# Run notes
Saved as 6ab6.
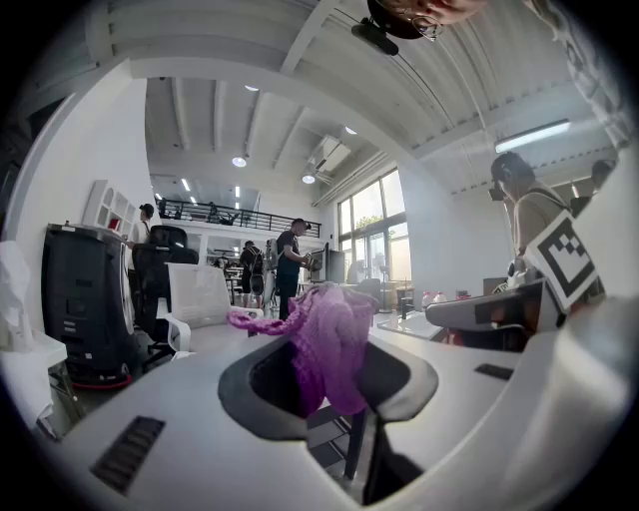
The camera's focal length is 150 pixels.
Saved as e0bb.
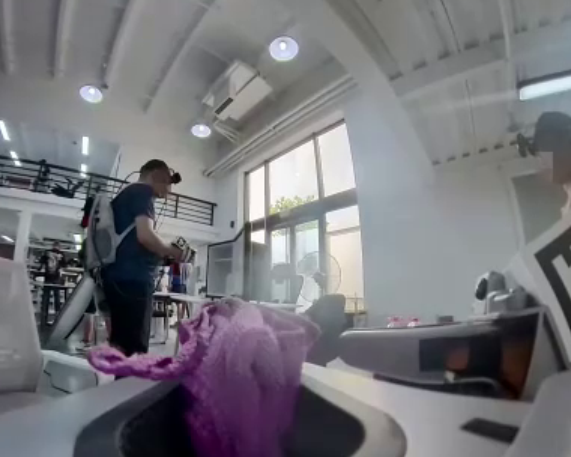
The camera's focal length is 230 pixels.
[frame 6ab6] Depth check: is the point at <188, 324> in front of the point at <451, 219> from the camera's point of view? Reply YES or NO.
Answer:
YES
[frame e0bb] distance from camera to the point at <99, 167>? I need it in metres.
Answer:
Around 5.23 meters
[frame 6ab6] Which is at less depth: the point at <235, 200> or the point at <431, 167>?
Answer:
The point at <431, 167>
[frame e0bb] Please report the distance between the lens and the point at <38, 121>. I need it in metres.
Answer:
Around 3.23 meters
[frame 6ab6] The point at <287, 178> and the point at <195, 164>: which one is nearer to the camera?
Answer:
The point at <195, 164>
